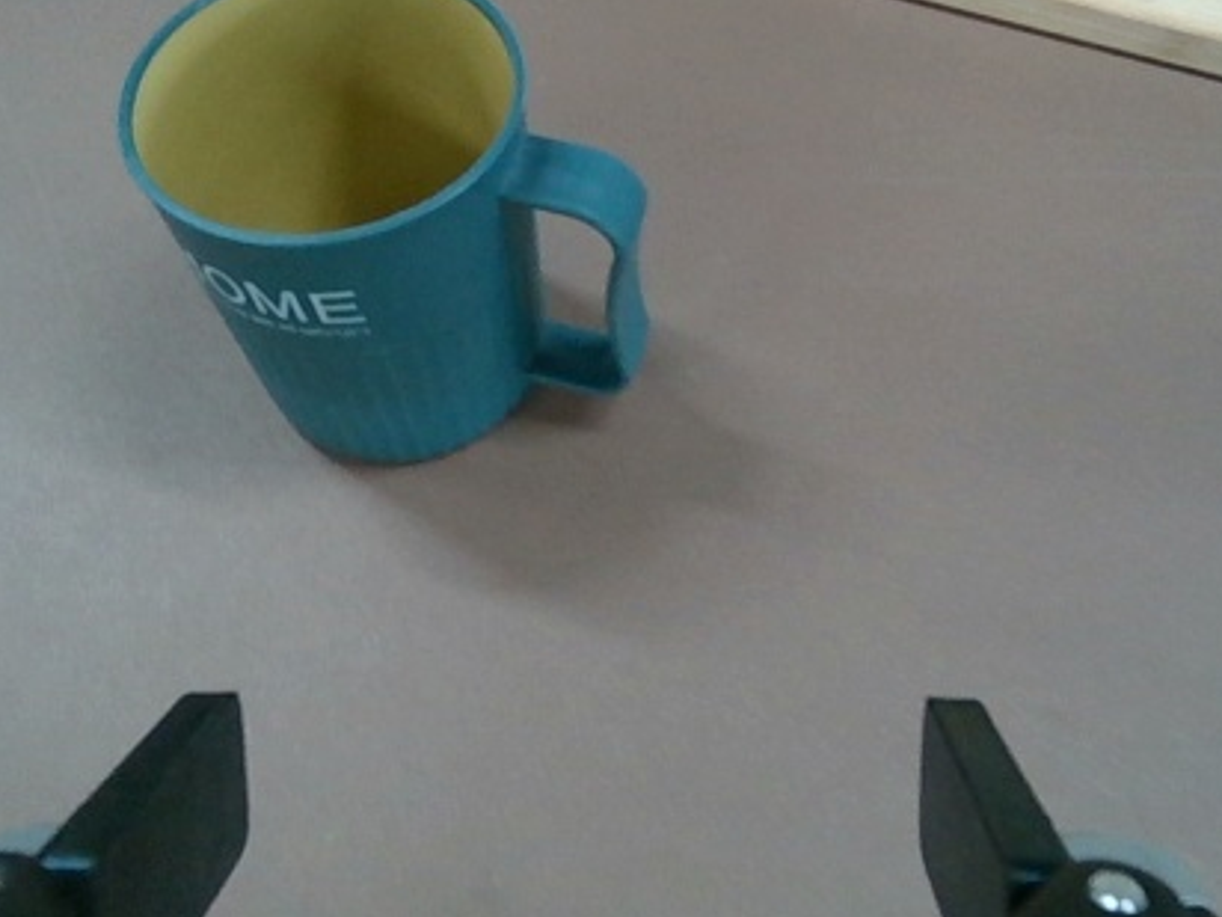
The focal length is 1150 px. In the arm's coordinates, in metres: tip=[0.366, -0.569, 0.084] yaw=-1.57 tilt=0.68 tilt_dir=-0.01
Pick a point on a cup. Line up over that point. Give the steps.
Cup: pixel (339, 161)
Spot straight below the gripper: (608, 872)
Gap right in the image ≈ -0.071 m
Gap up in the image ≈ 0.165 m
Image right, in the arm's axes = (cos(yaw), sin(yaw)) = (cos(-1.57), sin(-1.57)) = (0.001, -1.000)
Image up, in the arm's axes = (-sin(yaw), cos(yaw)) = (1.000, 0.001)
Move = gap right × image right + gap up × image up = -0.071 × (0.001, -1.000) + 0.165 × (1.000, 0.001) = (0.165, 0.071) m
Goal = tip + move = (0.366, -0.569) + (0.165, 0.071) = (0.531, -0.498) m
Distance to move = √(0.165² + 0.071²) = 0.180 m
Lined up to begin with (within 0.02 m)? 0.180 ≥ 0.02, so no
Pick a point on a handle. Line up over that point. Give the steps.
Handle: pixel (576, 182)
Spot straight below the gripper: (608, 872)
Gap right in the image ≈ -0.005 m
Gap up in the image ≈ 0.117 m
Image right, in the arm's axes = (cos(yaw), sin(yaw)) = (cos(-1.57), sin(-1.57)) = (0.001, -1.000)
Image up, in the arm's axes = (-sin(yaw), cos(yaw)) = (1.000, 0.001)
Move = gap right × image right + gap up × image up = -0.005 × (0.001, -1.000) + 0.117 × (1.000, 0.001) = (0.117, 0.005) m
Goal = tip + move = (0.366, -0.569) + (0.117, 0.005) = (0.483, -0.564) m
Distance to move = √(0.117² + 0.005²) = 0.117 m
Lined up to begin with (within 0.02 m)? 0.117 ≥ 0.02, so no
